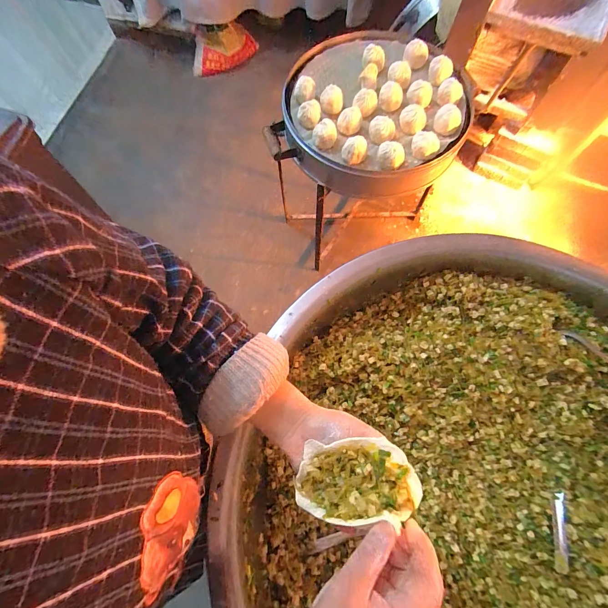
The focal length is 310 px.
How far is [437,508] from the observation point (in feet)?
1.540

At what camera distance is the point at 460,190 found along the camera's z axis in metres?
1.684

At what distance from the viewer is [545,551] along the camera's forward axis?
450 mm

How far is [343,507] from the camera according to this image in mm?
280

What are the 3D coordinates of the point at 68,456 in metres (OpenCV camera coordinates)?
(-0.111, 0.072, 0.148)

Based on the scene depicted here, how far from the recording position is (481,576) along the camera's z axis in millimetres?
456

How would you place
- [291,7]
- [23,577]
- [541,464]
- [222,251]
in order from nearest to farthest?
[23,577] → [541,464] → [222,251] → [291,7]

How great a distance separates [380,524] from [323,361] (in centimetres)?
24.7

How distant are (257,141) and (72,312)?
148.9 centimetres

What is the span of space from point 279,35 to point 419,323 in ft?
6.936

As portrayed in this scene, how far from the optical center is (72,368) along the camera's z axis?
5.94 inches

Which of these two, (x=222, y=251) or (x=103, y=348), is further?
(x=222, y=251)

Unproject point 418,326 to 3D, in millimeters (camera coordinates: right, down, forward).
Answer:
(194, 38, 529)

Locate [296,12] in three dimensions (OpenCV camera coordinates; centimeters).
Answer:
(-4.3, -156.9, 168.0)

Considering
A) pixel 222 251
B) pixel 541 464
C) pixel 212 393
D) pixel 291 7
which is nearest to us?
pixel 212 393

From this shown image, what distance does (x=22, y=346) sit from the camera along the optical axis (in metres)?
0.133

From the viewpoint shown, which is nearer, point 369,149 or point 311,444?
point 311,444

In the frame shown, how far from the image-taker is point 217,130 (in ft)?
4.743

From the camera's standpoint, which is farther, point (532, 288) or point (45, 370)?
point (532, 288)

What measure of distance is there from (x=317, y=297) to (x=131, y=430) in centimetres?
31.4

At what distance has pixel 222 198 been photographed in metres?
1.455

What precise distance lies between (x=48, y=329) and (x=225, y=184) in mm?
1454

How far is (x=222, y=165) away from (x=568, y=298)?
139.0cm
